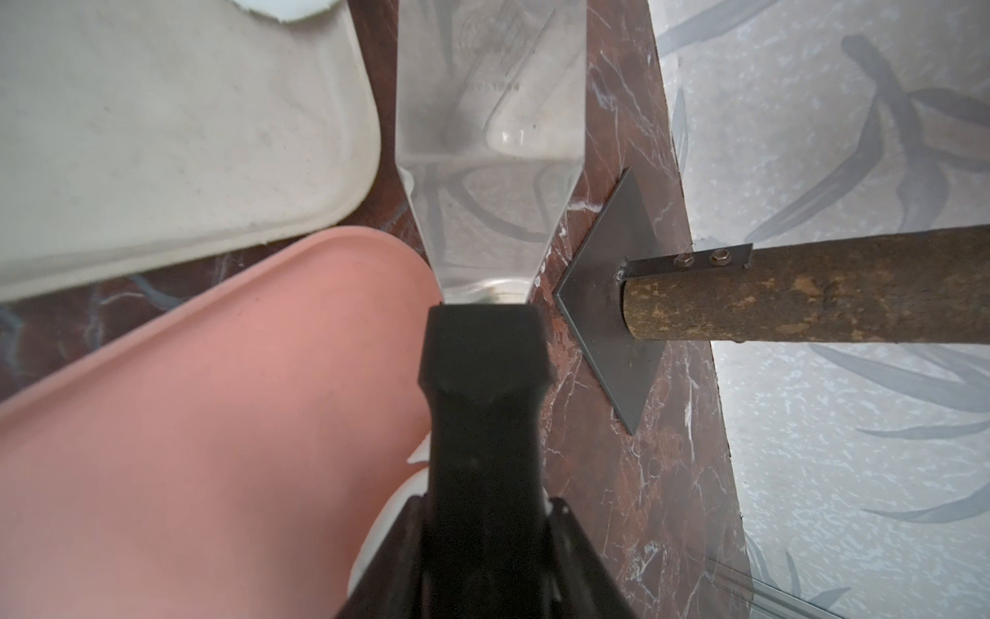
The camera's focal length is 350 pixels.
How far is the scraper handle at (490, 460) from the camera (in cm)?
7.6
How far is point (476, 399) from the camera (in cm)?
7.6
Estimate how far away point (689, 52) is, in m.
0.337
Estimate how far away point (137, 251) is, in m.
0.087
